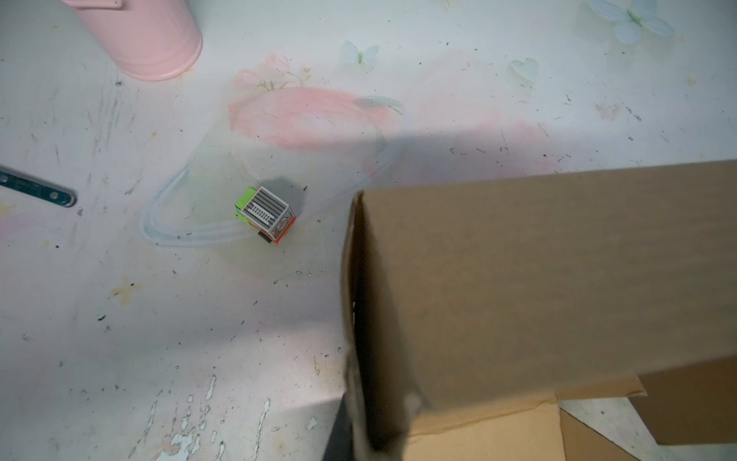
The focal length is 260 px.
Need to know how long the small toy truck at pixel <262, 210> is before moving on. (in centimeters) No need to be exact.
5 centimeters
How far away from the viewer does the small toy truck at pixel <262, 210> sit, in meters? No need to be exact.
0.20 meters
